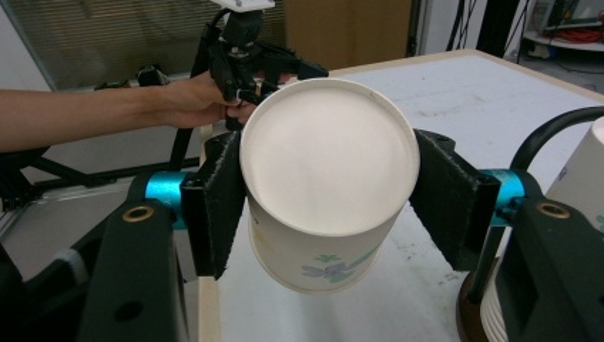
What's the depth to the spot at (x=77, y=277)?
7 centimetres

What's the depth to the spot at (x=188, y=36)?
227 centimetres

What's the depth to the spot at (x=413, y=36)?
202 centimetres

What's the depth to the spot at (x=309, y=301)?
21 centimetres

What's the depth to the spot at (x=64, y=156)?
167 centimetres

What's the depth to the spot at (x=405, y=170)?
10 centimetres

